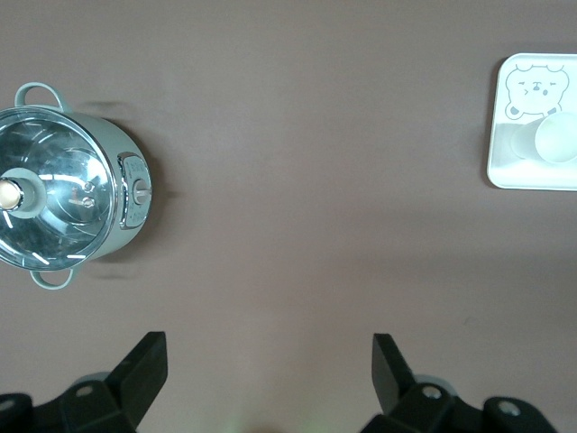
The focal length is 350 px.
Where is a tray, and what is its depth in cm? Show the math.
Pixel: (514, 172)
Edge pixels: (532, 53), (532, 188)
Size in pixels = 188 - 53 = 135 px
Real size ~ 22.4 cm
Depth = focal length * real size / size in pixels = 350 * 22.4 / 135 = 58.1 cm
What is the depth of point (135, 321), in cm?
68.2
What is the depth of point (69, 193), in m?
0.572
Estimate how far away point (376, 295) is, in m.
0.653
